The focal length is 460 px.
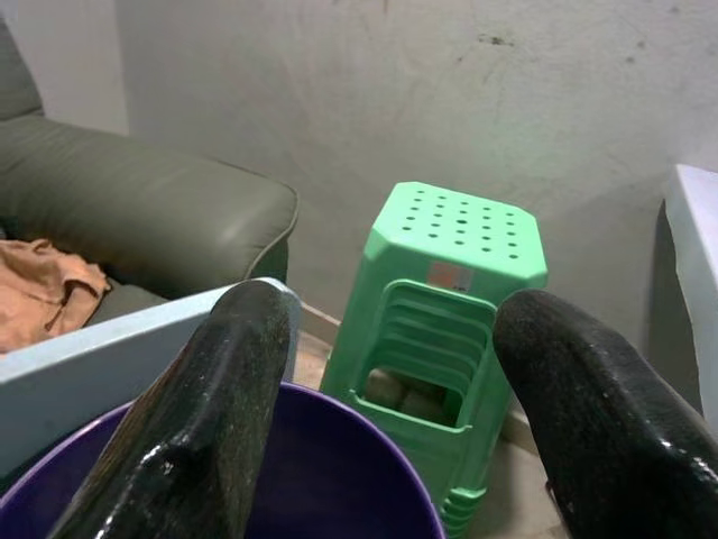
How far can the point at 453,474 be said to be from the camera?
2.533 ft

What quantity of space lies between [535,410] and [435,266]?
0.547 meters

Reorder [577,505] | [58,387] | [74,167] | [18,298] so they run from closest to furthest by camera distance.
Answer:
[577,505], [58,387], [18,298], [74,167]

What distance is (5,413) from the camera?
29.2 cm

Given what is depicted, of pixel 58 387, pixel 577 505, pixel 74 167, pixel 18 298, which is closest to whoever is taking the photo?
pixel 577 505

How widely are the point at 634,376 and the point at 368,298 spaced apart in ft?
2.019

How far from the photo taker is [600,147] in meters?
0.796

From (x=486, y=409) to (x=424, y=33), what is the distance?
2.229 feet

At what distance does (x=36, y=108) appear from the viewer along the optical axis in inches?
36.01

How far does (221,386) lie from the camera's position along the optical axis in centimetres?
6.2

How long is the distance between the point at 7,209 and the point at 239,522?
3.226ft

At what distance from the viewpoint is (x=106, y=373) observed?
0.331 meters

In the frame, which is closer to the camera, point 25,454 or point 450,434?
point 25,454

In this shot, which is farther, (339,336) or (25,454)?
(339,336)

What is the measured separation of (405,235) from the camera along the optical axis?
645mm

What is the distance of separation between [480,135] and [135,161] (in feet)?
2.100

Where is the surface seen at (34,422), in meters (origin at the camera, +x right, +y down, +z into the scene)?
(-0.225, 0.103, 0.309)

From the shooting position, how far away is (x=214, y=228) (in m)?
0.670

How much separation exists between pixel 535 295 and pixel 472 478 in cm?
78.1

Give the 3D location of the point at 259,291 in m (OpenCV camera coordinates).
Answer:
(-0.021, 0.004, 0.094)

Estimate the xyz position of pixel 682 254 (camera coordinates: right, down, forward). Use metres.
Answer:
(0.339, -0.018, 0.480)

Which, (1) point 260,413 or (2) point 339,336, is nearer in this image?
(1) point 260,413

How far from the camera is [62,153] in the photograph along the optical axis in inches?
32.70
